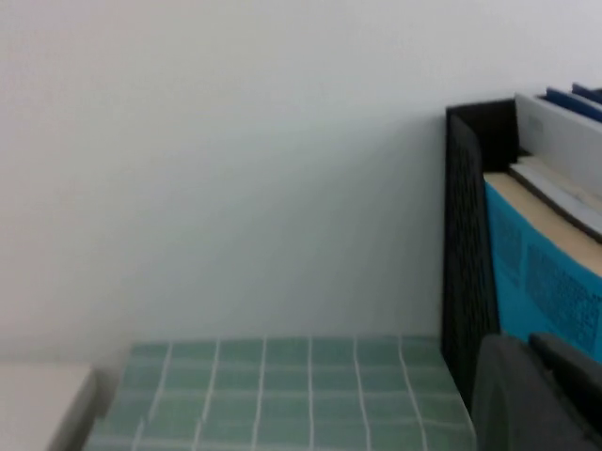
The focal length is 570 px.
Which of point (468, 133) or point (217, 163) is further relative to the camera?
point (217, 163)

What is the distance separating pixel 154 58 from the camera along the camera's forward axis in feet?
1.66

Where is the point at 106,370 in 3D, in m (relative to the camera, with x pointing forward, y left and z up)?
(0.656, 0.223, -0.158)

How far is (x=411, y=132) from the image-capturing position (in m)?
0.55

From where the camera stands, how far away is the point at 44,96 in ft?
1.69

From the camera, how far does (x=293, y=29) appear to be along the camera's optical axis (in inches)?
19.64

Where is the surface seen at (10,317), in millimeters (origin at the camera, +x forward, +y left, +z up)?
(617, 312, -91)

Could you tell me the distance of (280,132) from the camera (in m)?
0.54

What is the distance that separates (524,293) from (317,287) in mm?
269

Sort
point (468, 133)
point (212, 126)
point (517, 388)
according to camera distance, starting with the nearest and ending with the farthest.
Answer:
point (517, 388)
point (468, 133)
point (212, 126)

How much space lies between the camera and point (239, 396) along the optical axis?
573mm

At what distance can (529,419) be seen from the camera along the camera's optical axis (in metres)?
0.08

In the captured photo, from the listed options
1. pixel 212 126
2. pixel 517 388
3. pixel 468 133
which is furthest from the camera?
pixel 212 126

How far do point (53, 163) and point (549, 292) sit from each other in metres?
0.44

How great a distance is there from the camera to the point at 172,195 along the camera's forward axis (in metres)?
0.56

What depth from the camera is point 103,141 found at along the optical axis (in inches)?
21.07

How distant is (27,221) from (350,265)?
32.8 centimetres

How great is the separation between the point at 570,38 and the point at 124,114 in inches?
15.96

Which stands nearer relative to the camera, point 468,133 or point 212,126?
point 468,133

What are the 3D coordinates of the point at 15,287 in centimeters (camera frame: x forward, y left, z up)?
(60.1, 29.9, -5.8)

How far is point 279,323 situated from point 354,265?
109 mm

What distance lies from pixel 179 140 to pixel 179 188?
0.160ft
